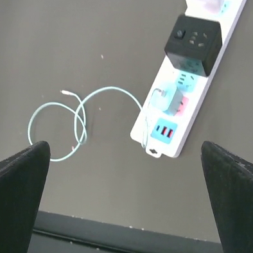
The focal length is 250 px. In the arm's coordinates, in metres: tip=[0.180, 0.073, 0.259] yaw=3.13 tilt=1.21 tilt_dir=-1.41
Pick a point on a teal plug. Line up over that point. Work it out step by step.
Teal plug: pixel (170, 97)
Going straight down, the gripper lands at: (196, 172)
Error right in the picture ~ -0.018 m
Error up in the picture ~ 0.098 m
Picture right, in the arm's axes = (cos(yaw), sin(yaw)) = (cos(3.13), sin(3.13)) = (-1.000, 0.012)
Picture up, in the arm's axes = (-sin(yaw), cos(yaw)) = (-0.012, -1.000)
Move = error right * picture right + error up * picture up = -0.018 * (-1.000, 0.012) + 0.098 * (-0.012, -1.000) = (0.017, -0.098) m
Target = tip + move = (0.180, 0.073) + (0.017, -0.098) = (0.197, -0.025) m
Distance to move = sqrt(0.017**2 + (-0.098)**2) = 0.099 m
Lined up before the move (within 0.02 m)? 0.099 >= 0.02, so no
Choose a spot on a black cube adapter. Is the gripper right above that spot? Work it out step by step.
Black cube adapter: pixel (193, 43)
Going straight down, the gripper lands at: (196, 172)
Error right in the picture ~ 0.022 m
Error up in the picture ~ 0.157 m
Picture right, in the arm's axes = (cos(yaw), sin(yaw)) = (cos(3.13), sin(3.13)) = (-1.000, 0.012)
Picture up, in the arm's axes = (-sin(yaw), cos(yaw)) = (-0.012, -1.000)
Move = error right * picture right + error up * picture up = 0.022 * (-1.000, 0.012) + 0.157 * (-0.012, -1.000) = (-0.024, -0.157) m
Target = tip + move = (0.180, 0.073) + (-0.024, -0.157) = (0.156, -0.084) m
Distance to move = sqrt((-0.024)**2 + (-0.157)**2) = 0.159 m
Lined up (within 0.02 m)? 0.159 >= 0.02, so no
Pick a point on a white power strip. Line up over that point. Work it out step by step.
White power strip: pixel (229, 16)
Going straight down, the gripper lands at: (196, 172)
Error right in the picture ~ 0.072 m
Error up in the picture ~ 0.225 m
Picture right, in the arm's axes = (cos(yaw), sin(yaw)) = (cos(3.13), sin(3.13)) = (-1.000, 0.012)
Picture up, in the arm's axes = (-sin(yaw), cos(yaw)) = (-0.012, -1.000)
Move = error right * picture right + error up * picture up = 0.072 * (-1.000, 0.012) + 0.225 * (-0.012, -1.000) = (-0.075, -0.224) m
Target = tip + move = (0.180, 0.073) + (-0.075, -0.224) = (0.105, -0.151) m
Distance to move = sqrt((-0.075)**2 + (-0.224)**2) = 0.236 m
Lined up before the move (within 0.02 m)? 0.236 >= 0.02, so no
